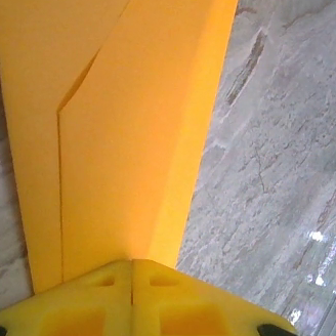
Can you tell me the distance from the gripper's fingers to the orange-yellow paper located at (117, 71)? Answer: 52mm
